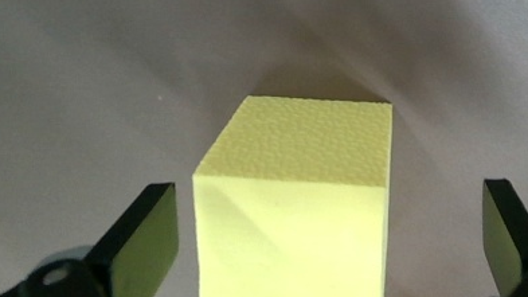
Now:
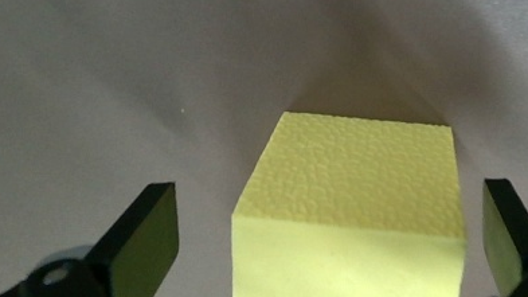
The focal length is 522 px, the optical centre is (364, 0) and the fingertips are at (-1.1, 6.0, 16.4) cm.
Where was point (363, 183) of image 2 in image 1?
[307, 149]
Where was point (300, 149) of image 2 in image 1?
[257, 125]
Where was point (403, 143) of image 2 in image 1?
[347, 117]
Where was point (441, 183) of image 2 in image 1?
[373, 147]
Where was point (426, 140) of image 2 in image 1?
[368, 115]
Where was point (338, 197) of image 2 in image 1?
[283, 160]
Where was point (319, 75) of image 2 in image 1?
[277, 63]
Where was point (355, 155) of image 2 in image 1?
[304, 128]
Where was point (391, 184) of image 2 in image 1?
[330, 149]
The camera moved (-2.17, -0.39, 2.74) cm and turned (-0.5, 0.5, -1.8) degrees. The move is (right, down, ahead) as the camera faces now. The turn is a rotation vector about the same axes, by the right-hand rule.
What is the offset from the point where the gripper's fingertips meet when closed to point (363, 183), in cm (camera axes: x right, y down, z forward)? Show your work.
In image 1: (307, 149)
Lens distortion: small
Corrected for the turn = (307, 149) rotated by (0.5, -0.5, 1.8) degrees = (298, 142)
Disparity in x = 298 - 363 = -65 px
Pixels from centre = 298 - 364 = -66 px
Depth = (focal length * move right - pixels from centre * move ahead) / disparity = (522 * (-2.17) - (-66) * 2.74) / (-65) = (-1132.74 - (-180.84)) / (-65) = -951.9 / (-65) = 14.6 cm
Right of the camera = (x - centre x) * depth / focal length = (363 - 364) * 14.6 / 522 = 0.0 cm
Down from the camera = (y - centre y) * depth / focal length = (183 - 0) * 14.6 / 522 = 5.1 cm
Offset = (right, down, depth) - fingertips = (0.0, 5.1, 14.6) - (-1.1, 6.0, 16.4) = (1.1, -0.9, -1.8) cm
Between the fingers? maybe
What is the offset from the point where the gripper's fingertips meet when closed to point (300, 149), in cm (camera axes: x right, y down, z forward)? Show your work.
In image 1: (257, 125)
Lens distortion: small
Corrected for the turn = (257, 125) rotated by (0.5, -0.5, 1.8) degrees = (249, 117)
Disparity in x = 249 - 300 = -51 px
Pixels from centre = 249 - 364 = -115 px
Depth = (focal length * move right - pixels from centre * move ahead) / disparity = (522 * (-2.17) - (-115) * 2.74) / (-51) = (-1132.74 - (-315.1)) / (-51) = -817.64 / (-51) = 16.0 cm
Right of the camera = (x - centre x) * depth / focal length = (300 - 364) * 16.0 / 522 = -2.0 cm
Down from the camera = (y - centre y) * depth / focal length = (149 - 0) * 16.0 / 522 = 4.6 cm
Offset = (right, down, depth) - fingertips = (-2.0, 4.6, 16.0) - (-1.1, 6.0, 16.4) = (-0.9, -1.4, -0.4) cm
Between the fingers? maybe
